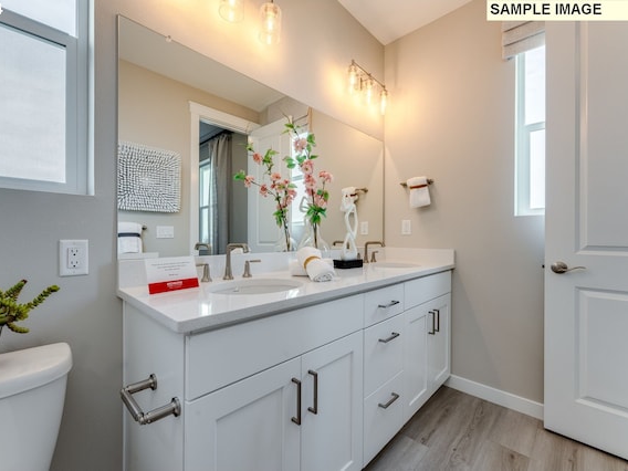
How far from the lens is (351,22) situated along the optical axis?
6.82 ft

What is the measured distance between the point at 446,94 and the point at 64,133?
86.0 inches

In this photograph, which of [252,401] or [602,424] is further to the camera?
[602,424]

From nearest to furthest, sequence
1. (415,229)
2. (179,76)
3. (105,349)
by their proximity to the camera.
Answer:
(105,349)
(179,76)
(415,229)

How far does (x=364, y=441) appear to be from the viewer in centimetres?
122

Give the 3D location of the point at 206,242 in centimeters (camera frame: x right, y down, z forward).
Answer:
(-48, 3, 129)

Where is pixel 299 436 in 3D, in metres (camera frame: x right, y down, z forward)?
(-0.05, 0.65, 0.95)

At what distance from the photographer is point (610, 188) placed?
55.2 inches

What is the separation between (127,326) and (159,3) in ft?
3.99

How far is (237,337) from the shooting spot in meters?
0.79

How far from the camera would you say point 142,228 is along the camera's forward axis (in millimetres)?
1098

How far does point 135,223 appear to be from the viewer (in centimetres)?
108

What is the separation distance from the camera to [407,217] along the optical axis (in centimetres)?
226

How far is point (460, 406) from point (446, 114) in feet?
6.27

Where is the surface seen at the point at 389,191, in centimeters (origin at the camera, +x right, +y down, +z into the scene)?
(60, -35, 237)

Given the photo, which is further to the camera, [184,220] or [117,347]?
[184,220]

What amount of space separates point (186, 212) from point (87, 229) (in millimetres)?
357

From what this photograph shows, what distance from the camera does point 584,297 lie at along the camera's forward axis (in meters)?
1.48

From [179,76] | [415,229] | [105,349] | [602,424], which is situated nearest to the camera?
[105,349]

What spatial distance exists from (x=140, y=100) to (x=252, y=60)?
0.60 meters

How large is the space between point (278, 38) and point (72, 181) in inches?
46.9

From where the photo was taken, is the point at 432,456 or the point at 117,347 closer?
the point at 117,347

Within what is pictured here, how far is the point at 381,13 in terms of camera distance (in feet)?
6.82
